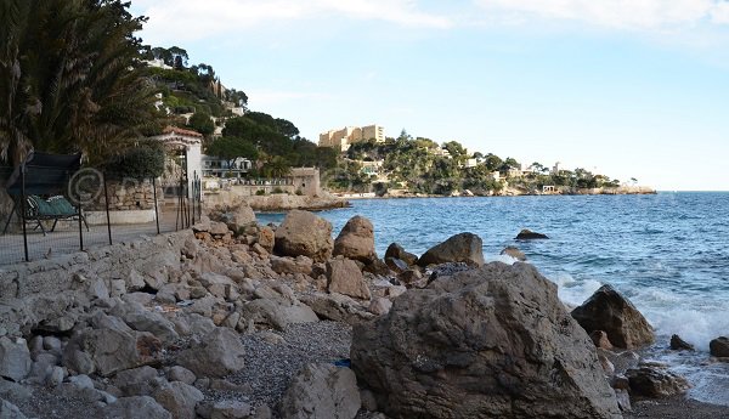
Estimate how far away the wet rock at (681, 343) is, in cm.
1111.7
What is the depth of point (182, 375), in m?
6.14
